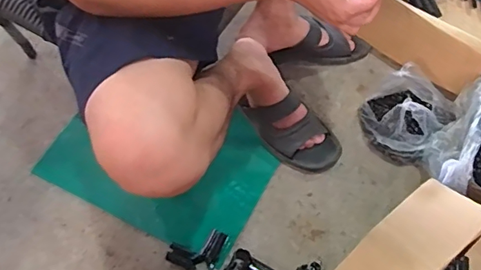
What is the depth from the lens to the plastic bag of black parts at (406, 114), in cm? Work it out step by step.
Opposite edges: (432, 83), (371, 147)
Physical size parallel to the image plane ≈ 17.4 cm
Size in the image = sqrt((432 - 371)^2 + (147 - 83)^2) = 88 px
Focal length ≈ 490 px
Depth = focal length * physical size / size in the image = 490 * 17.4 / 88 = 96.9 cm
